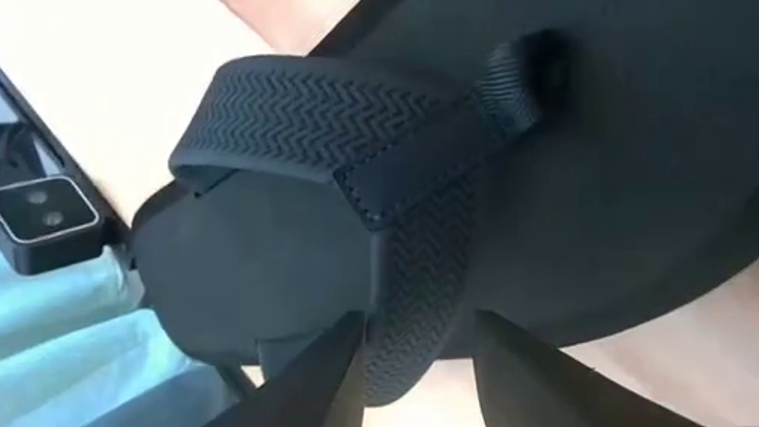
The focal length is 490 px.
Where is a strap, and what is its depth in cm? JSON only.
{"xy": [301, 117], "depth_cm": 11.6}
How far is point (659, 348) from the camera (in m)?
0.129
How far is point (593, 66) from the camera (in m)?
0.101
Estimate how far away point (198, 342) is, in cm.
23.7
